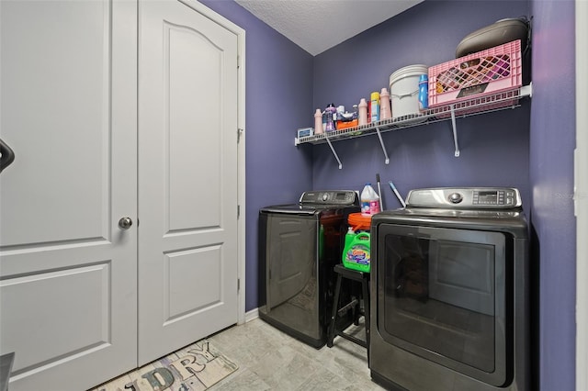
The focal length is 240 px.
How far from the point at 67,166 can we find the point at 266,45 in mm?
1849

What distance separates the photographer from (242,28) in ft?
6.68

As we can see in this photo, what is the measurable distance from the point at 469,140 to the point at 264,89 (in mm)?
1727

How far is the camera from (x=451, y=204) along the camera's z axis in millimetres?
1601

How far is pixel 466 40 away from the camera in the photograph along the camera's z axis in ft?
4.86

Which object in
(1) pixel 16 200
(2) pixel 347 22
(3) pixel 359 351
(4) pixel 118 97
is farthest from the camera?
(2) pixel 347 22

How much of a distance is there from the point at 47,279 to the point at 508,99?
8.72 ft

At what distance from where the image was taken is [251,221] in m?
2.12

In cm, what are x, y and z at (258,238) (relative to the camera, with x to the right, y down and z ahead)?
(-32, 39, 216)

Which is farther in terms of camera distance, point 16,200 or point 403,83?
point 403,83

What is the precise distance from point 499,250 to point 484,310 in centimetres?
28

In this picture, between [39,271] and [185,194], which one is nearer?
[39,271]

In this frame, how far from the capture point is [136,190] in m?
1.49

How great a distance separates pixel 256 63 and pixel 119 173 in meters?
1.47

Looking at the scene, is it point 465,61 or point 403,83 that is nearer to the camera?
point 465,61

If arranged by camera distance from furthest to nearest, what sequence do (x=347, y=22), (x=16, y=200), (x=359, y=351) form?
1. (x=347, y=22)
2. (x=359, y=351)
3. (x=16, y=200)

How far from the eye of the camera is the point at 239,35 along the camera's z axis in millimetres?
2014

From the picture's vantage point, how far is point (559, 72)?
61 centimetres

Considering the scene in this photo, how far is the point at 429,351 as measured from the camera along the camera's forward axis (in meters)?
1.19

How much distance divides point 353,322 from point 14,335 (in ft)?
6.73

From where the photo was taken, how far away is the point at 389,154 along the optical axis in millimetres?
2133

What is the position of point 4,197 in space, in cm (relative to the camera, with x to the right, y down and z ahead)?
(-134, 1, 111)

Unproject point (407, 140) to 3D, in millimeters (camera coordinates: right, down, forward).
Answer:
(962, -463, 2033)
